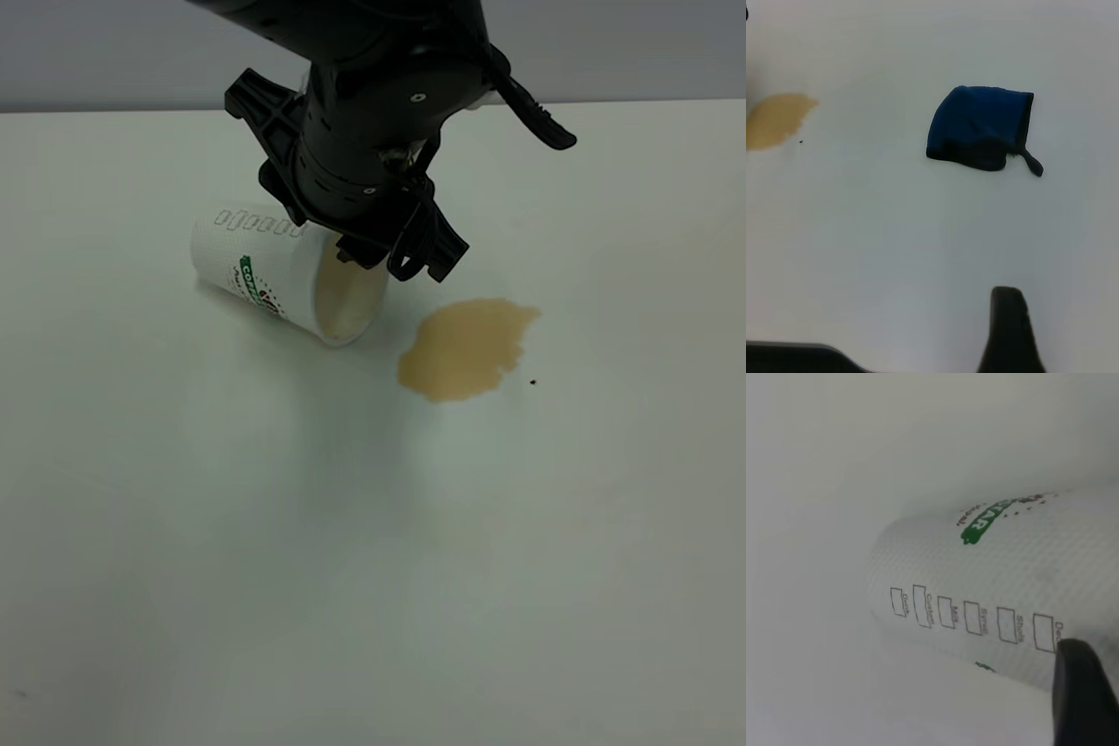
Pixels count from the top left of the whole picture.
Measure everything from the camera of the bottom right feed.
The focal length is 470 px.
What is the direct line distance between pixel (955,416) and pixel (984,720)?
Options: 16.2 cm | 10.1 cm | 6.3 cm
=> 16.2 cm
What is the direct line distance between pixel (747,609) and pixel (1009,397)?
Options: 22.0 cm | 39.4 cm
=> 22.0 cm
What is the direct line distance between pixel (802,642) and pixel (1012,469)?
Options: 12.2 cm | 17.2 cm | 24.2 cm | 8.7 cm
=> 17.2 cm
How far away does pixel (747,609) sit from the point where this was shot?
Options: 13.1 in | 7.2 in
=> 13.1 in
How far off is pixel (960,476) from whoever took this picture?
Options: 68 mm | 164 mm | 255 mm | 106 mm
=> 255 mm
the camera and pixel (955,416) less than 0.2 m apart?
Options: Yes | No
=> No
